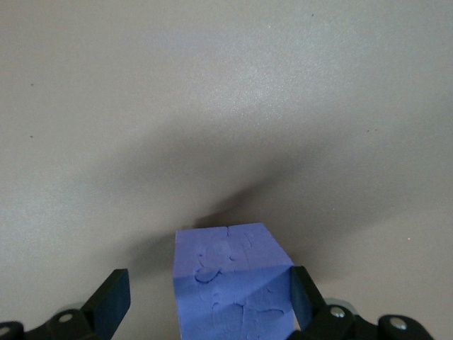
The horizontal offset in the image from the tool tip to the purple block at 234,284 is 1.4 cm to the right.
